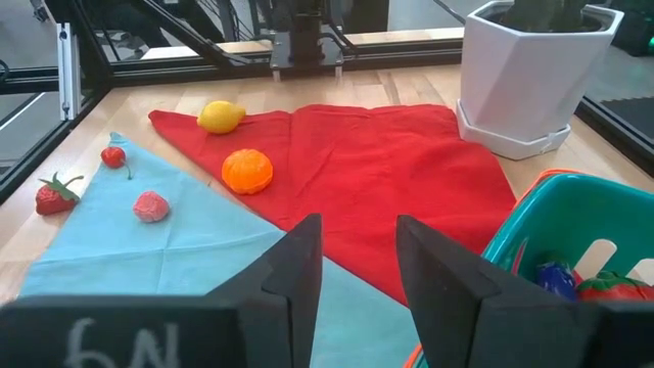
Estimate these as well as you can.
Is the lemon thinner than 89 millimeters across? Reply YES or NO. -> YES
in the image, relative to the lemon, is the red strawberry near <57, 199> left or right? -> left
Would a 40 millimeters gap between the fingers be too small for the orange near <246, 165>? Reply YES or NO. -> YES
